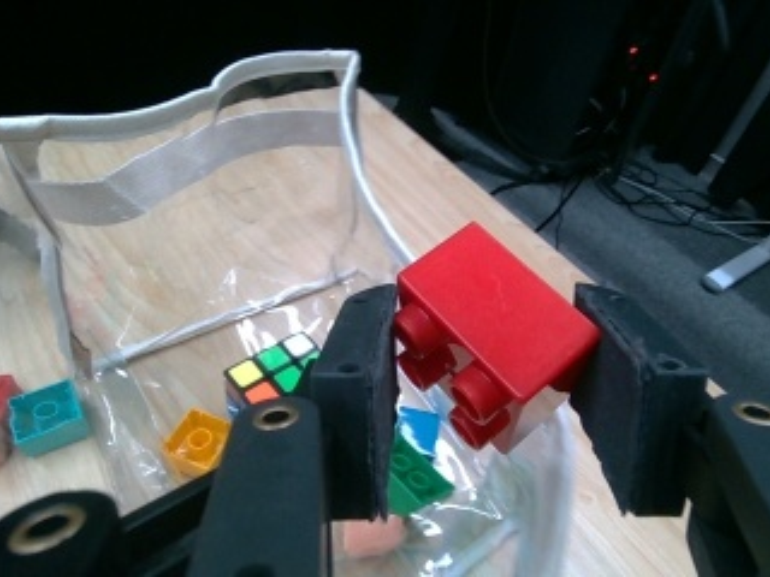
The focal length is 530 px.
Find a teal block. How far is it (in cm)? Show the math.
Location: (46, 417)
Opposite edges: (37, 391), (56, 448)
Apparent span = √((56 - 37)² + (448 - 391)²) = 60 px
Real span ≈ 3.6 cm
Depth = focal length × real span / apparent span = 530 × 3.6 / 60 = 31.8 cm
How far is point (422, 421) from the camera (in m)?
0.337
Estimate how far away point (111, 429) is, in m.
0.324
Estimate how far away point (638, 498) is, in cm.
7.1
